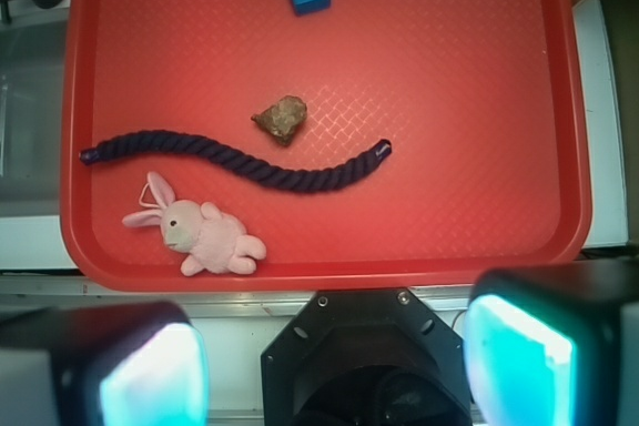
Query: In a 1x2 grid whose cells are indexed by decreasing x, which cell contains the pink plush rabbit, column 0 or column 1?
Result: column 1
Query: Would the test x < width / 2 evaluate to true for the pink plush rabbit?
Result: yes
Query: Which side of centre would the red tray @ (566, 122) appear on in a copy of this photo wrongly mirrored left-to-right once, left or right?
Result: left
